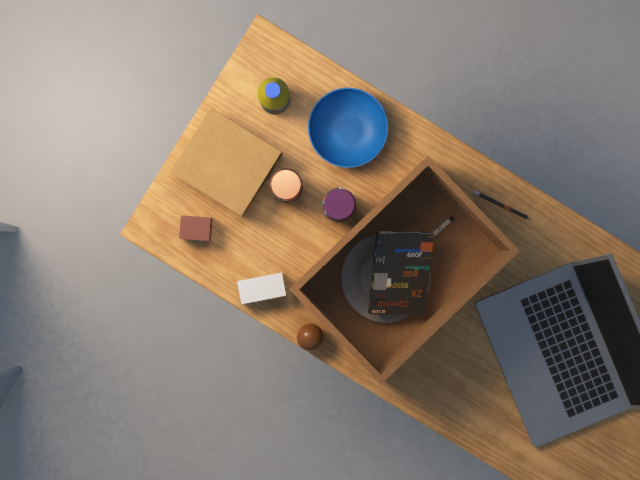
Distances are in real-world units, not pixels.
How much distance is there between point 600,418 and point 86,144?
64.85 inches

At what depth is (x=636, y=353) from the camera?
297.7 cm

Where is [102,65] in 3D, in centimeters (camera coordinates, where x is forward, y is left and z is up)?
(404.2, 58.5, 46.9)

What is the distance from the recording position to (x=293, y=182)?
3006 mm

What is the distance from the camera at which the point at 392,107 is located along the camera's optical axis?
10.267 feet

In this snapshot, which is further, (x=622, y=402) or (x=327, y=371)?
(x=327, y=371)

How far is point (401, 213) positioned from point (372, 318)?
0.226 meters

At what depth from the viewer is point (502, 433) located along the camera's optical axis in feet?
10.253

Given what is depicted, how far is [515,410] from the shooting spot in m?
3.125

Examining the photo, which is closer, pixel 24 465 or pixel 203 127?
pixel 203 127

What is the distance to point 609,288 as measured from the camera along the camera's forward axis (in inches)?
117.23

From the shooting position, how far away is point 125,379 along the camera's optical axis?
403.6 cm

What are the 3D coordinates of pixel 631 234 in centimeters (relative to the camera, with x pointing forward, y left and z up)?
(404.0, -83.7, 1.5)

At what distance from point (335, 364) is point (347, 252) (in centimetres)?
23.4

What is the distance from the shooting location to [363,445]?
4.035 metres

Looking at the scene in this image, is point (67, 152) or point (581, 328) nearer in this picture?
point (581, 328)

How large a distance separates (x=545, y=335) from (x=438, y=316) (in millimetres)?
256
